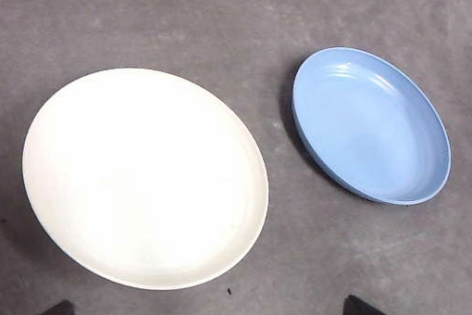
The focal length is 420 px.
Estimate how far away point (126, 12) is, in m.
0.437
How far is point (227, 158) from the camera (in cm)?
39.8
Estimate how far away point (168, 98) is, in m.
0.396
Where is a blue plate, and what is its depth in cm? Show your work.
Location: (370, 124)
Edge pixels: (303, 61), (436, 194)
Size in pixels = sqrt((436 - 303)^2 + (194 - 61)^2) = 188 px
Real size ≈ 20.2 cm
Depth = focal length * real size / size in pixels = 420 * 20.2 / 188 = 45.1 cm
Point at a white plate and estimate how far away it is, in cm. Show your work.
Location: (145, 179)
Edge pixels: (23, 179), (267, 179)
Size in pixels = 267 - 23 = 244 px
Real size ≈ 20.2 cm
Depth = focal length * real size / size in pixels = 420 * 20.2 / 244 = 34.8 cm
